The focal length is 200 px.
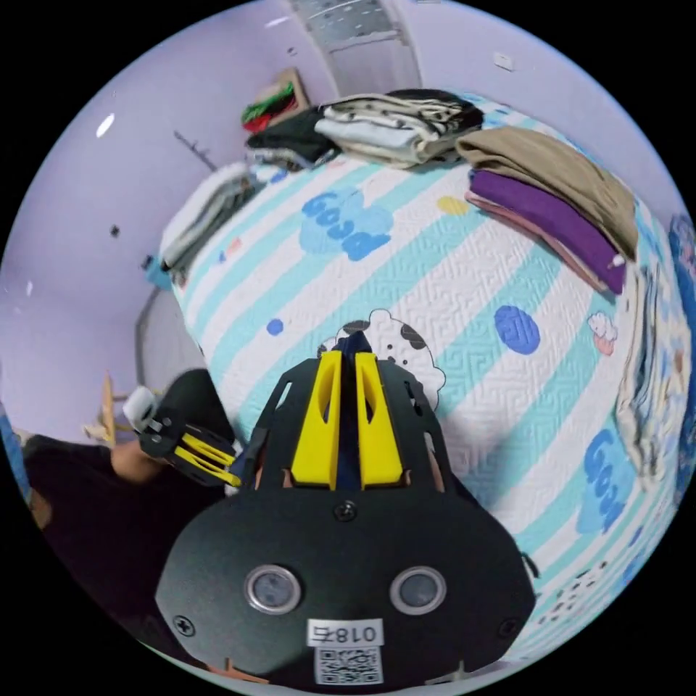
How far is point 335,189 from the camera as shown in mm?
441

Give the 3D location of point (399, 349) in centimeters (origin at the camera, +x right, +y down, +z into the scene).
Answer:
(7.7, -0.8, 30.8)

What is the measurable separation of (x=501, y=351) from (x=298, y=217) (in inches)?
21.10

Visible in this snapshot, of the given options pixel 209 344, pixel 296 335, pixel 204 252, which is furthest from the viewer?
pixel 204 252

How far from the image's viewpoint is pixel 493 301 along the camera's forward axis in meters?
0.28

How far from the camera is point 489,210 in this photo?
291 millimetres

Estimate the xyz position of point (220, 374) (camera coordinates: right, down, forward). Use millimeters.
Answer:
(-284, 43, 399)

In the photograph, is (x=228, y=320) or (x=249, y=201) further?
(x=249, y=201)

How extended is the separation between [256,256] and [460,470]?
1.989 ft

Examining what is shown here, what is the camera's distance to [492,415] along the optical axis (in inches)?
9.59

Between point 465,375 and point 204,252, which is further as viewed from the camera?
point 204,252

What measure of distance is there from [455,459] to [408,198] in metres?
0.51

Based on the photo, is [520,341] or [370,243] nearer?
[520,341]

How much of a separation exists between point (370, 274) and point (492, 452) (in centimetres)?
35.1

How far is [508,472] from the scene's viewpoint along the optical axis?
21.2cm

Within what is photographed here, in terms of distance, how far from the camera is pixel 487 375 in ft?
0.85

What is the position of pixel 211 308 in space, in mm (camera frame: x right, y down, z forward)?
(-358, -120, 453)

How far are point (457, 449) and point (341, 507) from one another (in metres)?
0.27

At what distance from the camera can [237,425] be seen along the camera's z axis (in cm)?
36.0

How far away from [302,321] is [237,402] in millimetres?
209

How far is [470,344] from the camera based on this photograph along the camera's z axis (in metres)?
0.28

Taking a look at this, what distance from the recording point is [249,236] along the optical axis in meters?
0.48

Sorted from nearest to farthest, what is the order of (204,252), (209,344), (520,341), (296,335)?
1. (520,341)
2. (296,335)
3. (209,344)
4. (204,252)
